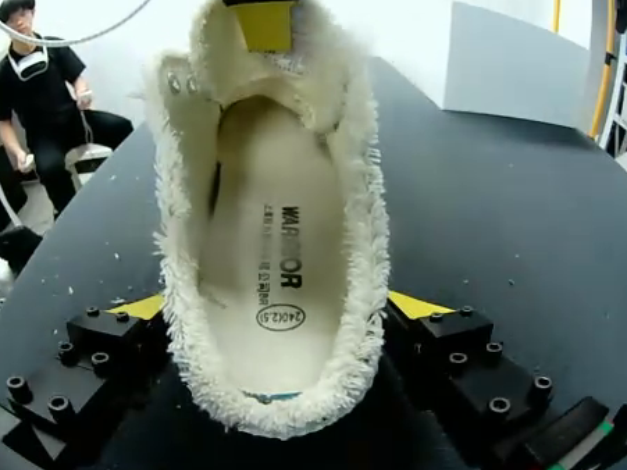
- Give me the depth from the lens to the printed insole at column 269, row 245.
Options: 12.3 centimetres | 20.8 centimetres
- 12.3 centimetres
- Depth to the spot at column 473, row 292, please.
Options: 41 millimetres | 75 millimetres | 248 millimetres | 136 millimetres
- 136 millimetres
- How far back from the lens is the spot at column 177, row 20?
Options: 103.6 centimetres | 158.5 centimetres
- 103.6 centimetres
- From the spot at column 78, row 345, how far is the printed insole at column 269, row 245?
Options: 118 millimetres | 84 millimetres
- 84 millimetres
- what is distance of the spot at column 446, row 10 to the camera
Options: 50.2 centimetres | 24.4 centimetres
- 24.4 centimetres
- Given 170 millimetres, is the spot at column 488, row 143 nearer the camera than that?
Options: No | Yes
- No
